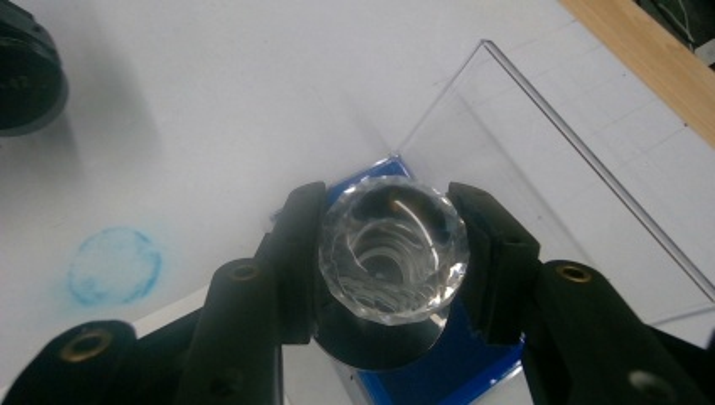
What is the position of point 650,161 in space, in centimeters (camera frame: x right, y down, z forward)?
(20.9, -2.9, 25.9)

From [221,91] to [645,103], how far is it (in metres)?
0.316

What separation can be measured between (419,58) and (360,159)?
0.101m

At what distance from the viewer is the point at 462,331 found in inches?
7.46

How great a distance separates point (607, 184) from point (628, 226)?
0.100 ft

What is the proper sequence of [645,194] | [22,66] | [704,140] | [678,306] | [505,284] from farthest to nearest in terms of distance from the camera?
1. [704,140]
2. [645,194]
3. [678,306]
4. [22,66]
5. [505,284]

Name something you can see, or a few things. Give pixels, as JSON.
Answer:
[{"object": "clear faceted stamp", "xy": [393, 250]}]

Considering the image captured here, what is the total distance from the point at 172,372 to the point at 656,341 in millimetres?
77

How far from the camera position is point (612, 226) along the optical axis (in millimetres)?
236

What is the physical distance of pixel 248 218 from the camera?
220mm

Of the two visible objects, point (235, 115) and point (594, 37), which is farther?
point (594, 37)

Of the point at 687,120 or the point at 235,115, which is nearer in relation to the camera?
the point at 235,115

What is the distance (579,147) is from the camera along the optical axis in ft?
0.838

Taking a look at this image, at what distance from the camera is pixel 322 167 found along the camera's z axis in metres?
0.236

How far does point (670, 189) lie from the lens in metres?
0.250

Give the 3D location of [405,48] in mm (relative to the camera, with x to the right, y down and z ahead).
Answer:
(38, -119, 282)

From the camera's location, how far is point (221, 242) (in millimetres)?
213

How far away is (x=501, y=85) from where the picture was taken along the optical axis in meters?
0.275
